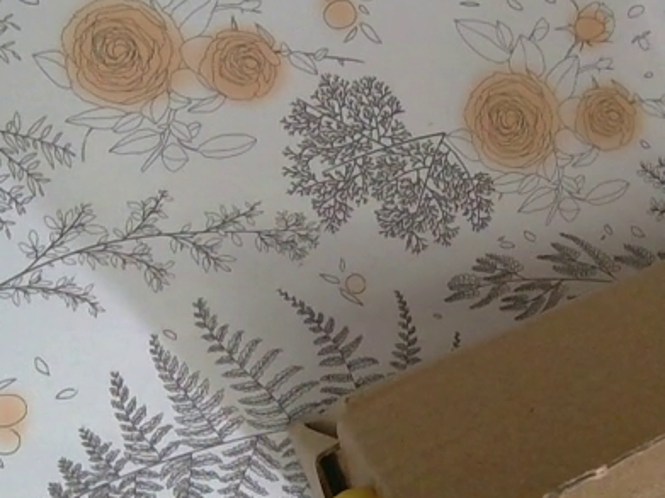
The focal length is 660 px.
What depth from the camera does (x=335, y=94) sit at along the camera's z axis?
252 mm

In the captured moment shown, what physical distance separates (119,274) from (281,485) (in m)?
0.093

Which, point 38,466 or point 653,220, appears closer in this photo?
point 38,466

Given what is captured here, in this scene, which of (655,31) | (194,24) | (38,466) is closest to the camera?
(38,466)

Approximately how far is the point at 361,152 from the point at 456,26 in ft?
0.211

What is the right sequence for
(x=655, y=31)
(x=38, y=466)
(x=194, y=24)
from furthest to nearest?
(x=655, y=31) > (x=194, y=24) > (x=38, y=466)

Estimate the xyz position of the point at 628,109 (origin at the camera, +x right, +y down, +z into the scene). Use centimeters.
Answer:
(12.3, -5.8, 26.8)

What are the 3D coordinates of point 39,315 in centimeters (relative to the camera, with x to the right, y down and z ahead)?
(-9.8, 2.3, 23.0)

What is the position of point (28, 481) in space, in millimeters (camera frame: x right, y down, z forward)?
(-101, 78, 224)

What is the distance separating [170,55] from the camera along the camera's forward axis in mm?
246

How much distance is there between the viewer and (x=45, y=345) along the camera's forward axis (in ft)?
0.752

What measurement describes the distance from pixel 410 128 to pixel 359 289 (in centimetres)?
6.5

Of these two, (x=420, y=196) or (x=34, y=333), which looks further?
(x=420, y=196)

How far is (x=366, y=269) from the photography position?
246mm

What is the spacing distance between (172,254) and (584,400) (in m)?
0.173

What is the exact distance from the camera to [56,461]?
226 millimetres

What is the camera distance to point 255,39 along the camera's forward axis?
0.821 ft

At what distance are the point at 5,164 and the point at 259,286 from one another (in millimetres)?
94

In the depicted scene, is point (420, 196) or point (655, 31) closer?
point (420, 196)

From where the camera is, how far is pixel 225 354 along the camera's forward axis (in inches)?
9.31

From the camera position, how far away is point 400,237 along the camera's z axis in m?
0.249

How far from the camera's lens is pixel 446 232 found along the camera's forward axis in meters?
0.252

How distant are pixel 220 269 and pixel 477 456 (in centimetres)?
16.5
